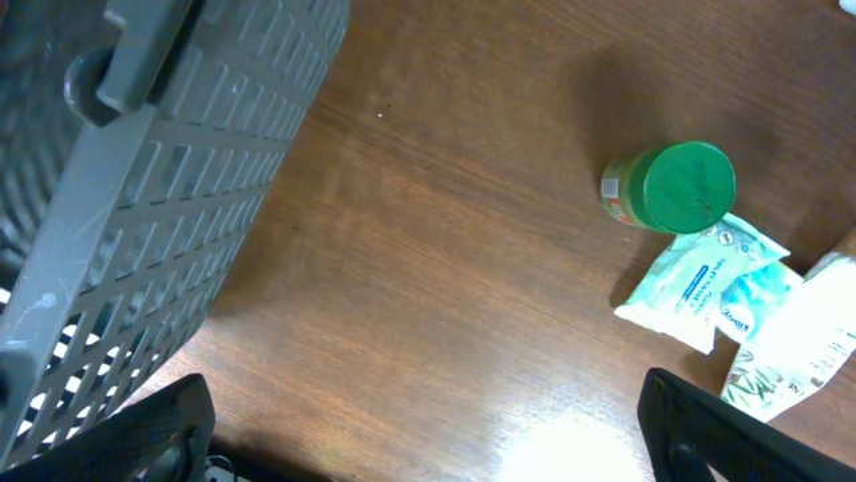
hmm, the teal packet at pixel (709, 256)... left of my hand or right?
Right, no doubt.
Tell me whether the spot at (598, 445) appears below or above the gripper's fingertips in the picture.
In the picture, the spot at (598, 445) is below the gripper's fingertips.
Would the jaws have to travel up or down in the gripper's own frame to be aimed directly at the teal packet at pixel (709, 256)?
In the gripper's frame, the vertical direction toward the teal packet at pixel (709, 256) is down.
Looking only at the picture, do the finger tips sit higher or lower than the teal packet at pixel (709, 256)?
The finger tips are lower in the picture.
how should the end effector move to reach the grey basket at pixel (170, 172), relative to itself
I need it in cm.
Move 10.5 cm left, 2.1 cm up and 9.9 cm forward.
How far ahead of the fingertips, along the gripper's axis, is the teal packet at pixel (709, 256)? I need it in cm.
23.8 cm along the approach axis.
